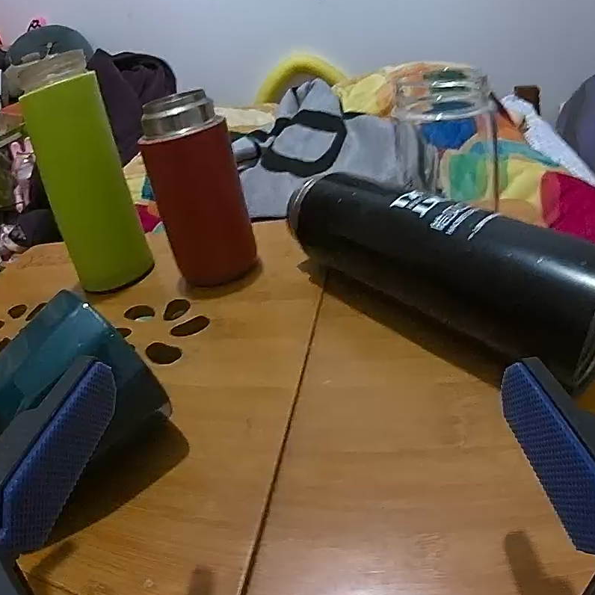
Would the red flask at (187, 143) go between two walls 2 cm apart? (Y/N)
N
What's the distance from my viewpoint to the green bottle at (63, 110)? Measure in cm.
~28 cm
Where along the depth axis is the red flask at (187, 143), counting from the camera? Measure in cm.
~28 cm
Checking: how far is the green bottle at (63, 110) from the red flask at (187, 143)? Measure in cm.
~10 cm
